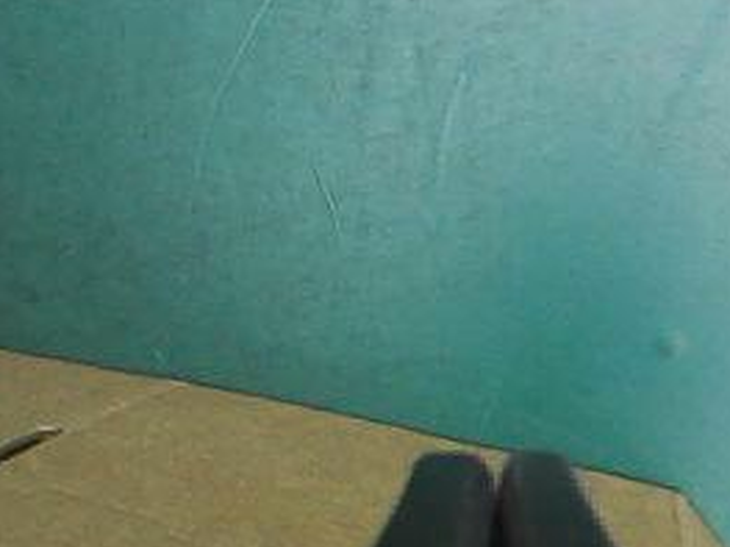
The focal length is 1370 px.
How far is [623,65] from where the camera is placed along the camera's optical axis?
264mm

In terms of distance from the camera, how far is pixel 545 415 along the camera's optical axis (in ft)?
0.897

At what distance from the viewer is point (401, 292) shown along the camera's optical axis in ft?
0.906

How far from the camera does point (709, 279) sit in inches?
10.42

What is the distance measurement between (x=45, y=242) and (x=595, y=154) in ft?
0.371

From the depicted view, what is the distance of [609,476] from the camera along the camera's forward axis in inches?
10.64

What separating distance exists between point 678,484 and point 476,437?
41 mm

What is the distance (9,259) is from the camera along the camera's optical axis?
0.944 feet

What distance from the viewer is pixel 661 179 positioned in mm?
265

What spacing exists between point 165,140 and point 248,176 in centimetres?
1.9

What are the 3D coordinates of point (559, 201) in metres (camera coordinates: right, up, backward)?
(0.038, 0.014, -0.269)

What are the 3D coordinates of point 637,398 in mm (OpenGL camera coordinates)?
(54, -25, -270)

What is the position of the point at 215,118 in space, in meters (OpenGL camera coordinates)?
(-0.030, 0.032, -0.279)

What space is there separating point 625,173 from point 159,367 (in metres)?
0.102

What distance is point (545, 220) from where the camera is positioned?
270 mm

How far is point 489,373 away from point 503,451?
0.016m

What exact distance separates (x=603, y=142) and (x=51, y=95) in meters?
0.112

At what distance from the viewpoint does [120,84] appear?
282 mm
